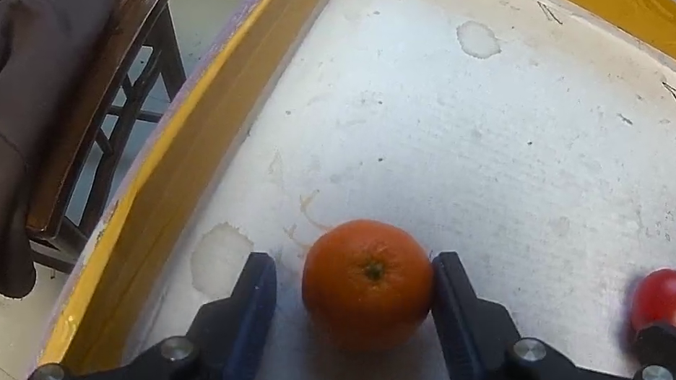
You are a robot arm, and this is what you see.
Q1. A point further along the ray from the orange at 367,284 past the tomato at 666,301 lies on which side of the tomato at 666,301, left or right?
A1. right

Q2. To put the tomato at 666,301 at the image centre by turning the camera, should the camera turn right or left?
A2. right

